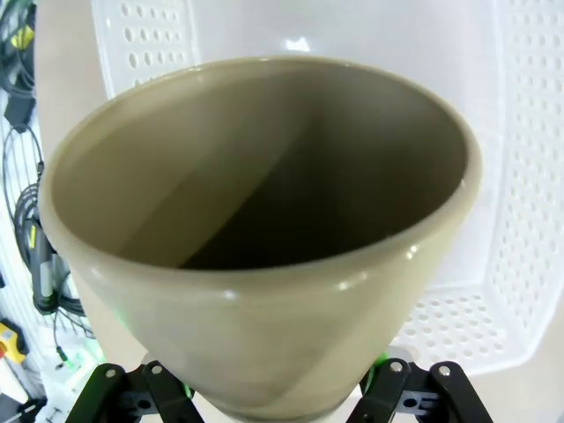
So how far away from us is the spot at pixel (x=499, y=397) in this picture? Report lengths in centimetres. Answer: around 25.4 cm
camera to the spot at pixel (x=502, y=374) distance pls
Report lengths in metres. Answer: around 0.243 m
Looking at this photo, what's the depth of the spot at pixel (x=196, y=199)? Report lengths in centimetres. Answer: around 11.0 cm
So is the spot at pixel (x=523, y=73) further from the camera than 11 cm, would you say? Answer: yes
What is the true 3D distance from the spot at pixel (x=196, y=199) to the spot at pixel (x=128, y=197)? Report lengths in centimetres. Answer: around 2.8 cm
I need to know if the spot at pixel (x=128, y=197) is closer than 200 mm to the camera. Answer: yes
